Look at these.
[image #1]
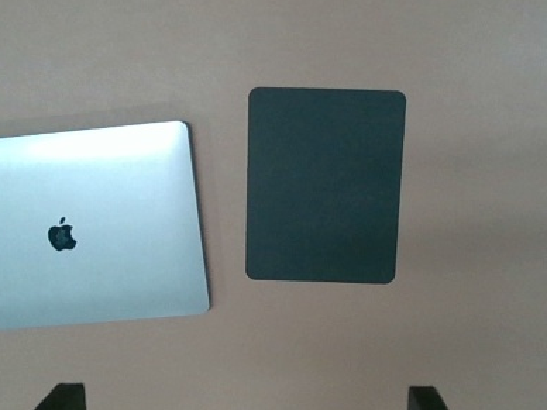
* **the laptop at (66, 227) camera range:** 59.7 cm
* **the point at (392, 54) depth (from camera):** 56.3 cm
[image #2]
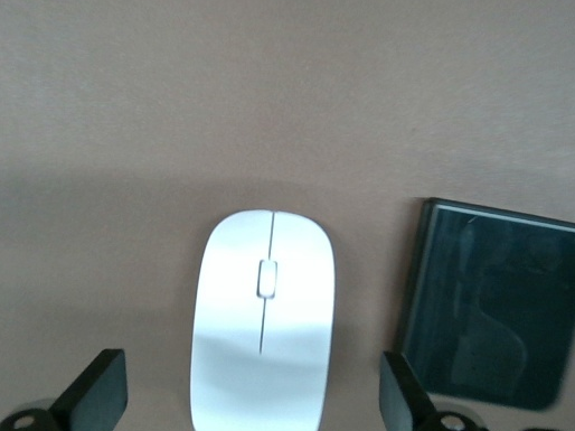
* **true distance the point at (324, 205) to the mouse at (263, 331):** 6.1 cm
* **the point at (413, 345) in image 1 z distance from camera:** 61.7 cm
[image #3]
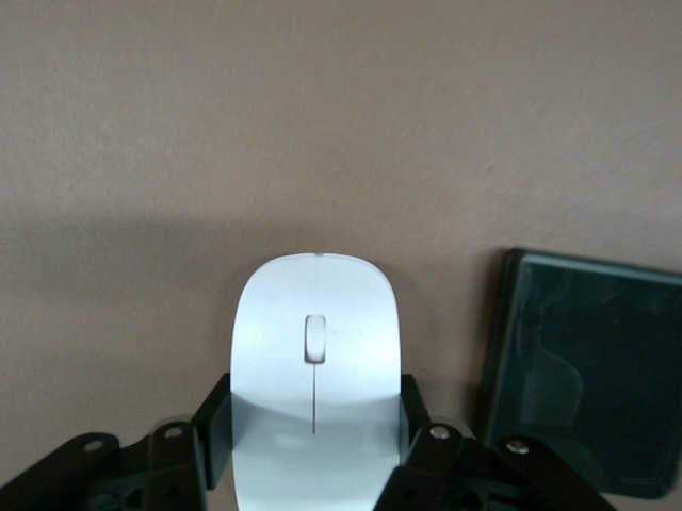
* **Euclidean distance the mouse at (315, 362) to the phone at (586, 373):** 9.8 cm
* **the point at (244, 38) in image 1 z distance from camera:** 56.4 cm
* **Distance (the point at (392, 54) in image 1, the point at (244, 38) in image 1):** 15.4 cm
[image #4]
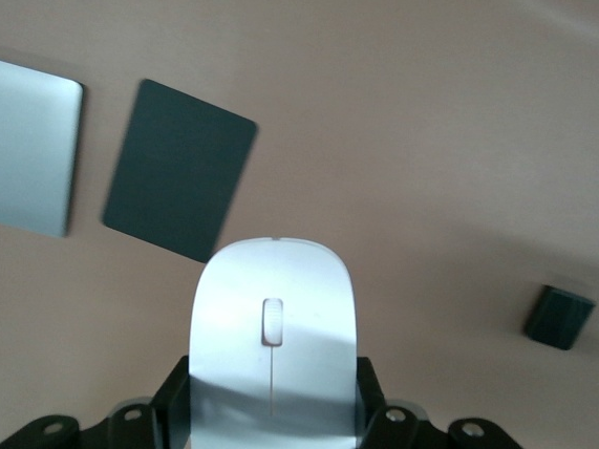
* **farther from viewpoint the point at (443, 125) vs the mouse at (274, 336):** The point at (443, 125)
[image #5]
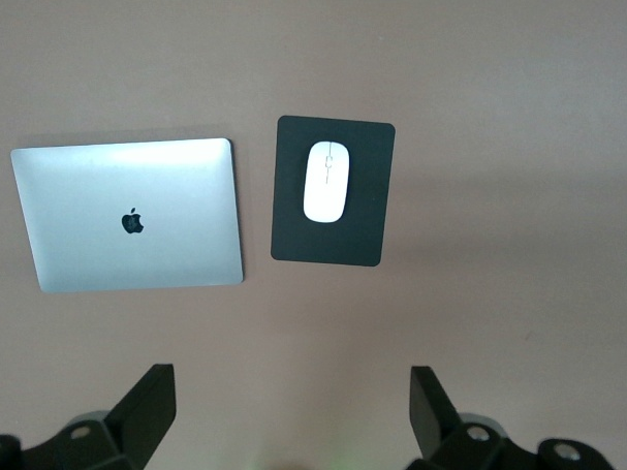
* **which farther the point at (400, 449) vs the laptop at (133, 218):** The point at (400, 449)
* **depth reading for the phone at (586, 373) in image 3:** 14.7 cm
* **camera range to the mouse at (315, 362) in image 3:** 13.5 cm
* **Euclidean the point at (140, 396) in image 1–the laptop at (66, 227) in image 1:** 21.5 cm
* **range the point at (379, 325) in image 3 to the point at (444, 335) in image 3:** 3.5 cm
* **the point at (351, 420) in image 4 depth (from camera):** 13.4 cm
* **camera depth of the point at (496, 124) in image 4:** 53.7 cm
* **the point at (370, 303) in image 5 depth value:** 62.1 cm
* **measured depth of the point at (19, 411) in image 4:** 63.3 cm
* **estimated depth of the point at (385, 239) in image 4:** 57.1 cm
